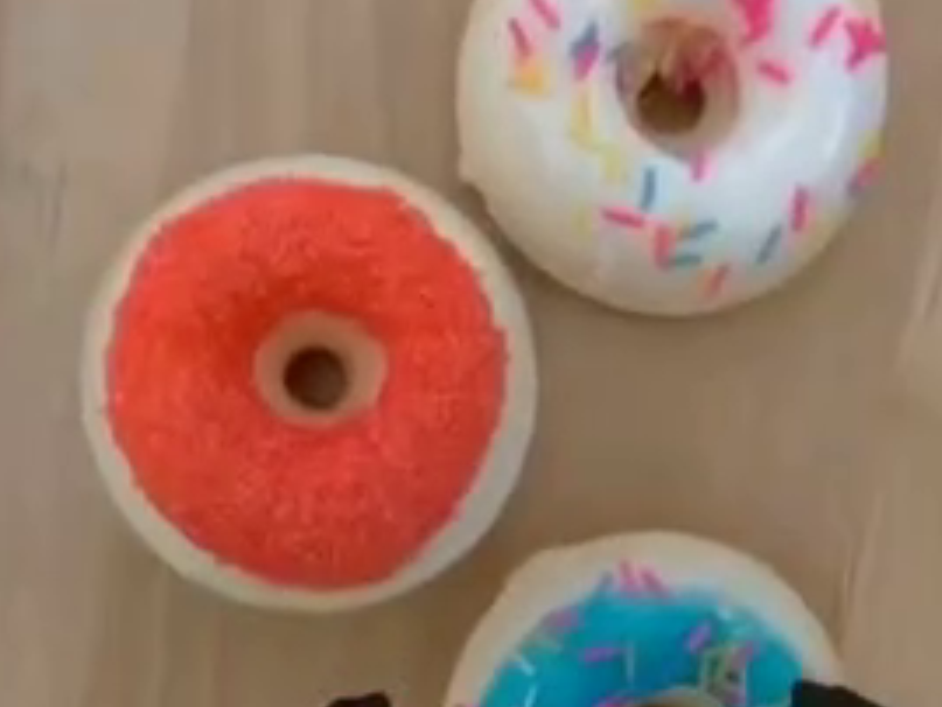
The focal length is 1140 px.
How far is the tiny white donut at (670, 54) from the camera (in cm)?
13.1
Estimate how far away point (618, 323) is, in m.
0.14
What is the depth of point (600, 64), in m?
0.13
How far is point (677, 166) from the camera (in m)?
0.13
